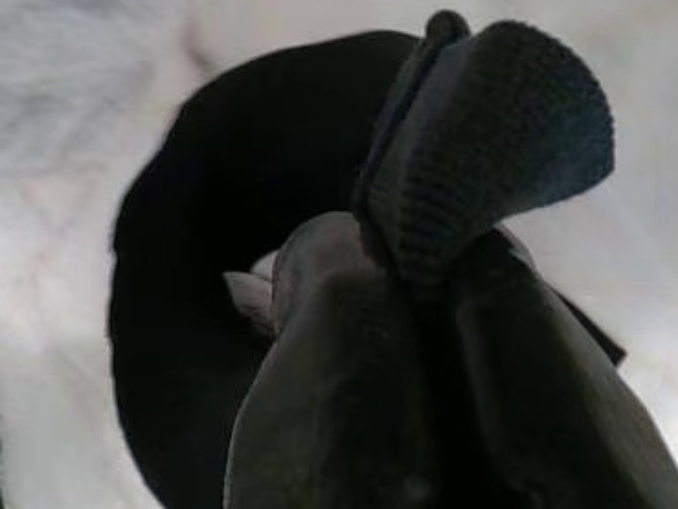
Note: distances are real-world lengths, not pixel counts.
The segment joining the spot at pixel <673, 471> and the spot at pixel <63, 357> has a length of 625 mm.
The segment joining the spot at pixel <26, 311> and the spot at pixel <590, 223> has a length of 494 mm.
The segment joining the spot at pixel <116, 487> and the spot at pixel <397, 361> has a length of 624 mm.
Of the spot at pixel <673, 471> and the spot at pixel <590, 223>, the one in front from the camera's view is the spot at pixel <673, 471>.
